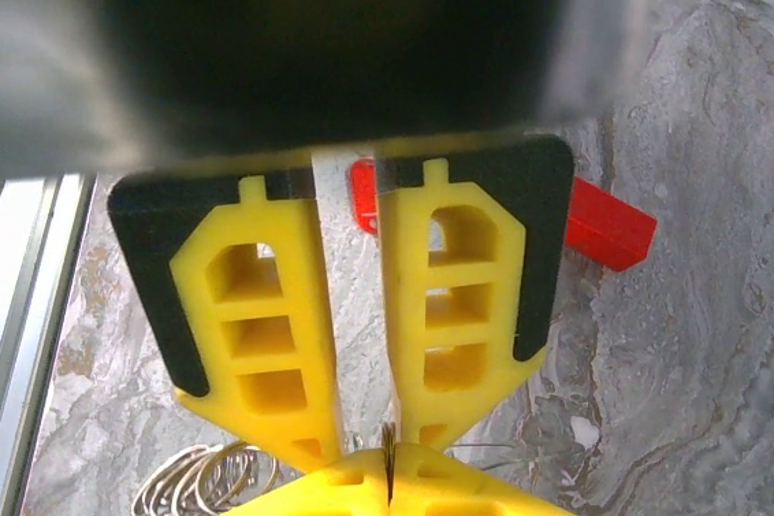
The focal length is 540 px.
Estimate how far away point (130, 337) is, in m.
0.285
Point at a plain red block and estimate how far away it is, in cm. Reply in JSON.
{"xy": [607, 229], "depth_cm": 31.7}
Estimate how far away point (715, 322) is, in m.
0.344
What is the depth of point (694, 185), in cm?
37.5
